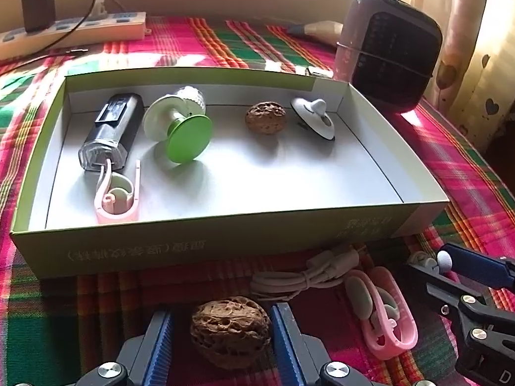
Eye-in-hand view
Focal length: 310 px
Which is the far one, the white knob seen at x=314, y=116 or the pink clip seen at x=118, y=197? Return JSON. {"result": "white knob"}
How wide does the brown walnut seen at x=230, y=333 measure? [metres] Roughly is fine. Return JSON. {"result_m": 0.03}
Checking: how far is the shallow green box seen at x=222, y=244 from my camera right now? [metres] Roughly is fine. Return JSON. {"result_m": 0.13}
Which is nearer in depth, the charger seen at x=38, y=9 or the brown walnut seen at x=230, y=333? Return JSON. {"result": "brown walnut"}
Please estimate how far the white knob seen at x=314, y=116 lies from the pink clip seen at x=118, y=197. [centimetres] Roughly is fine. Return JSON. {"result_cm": 15}
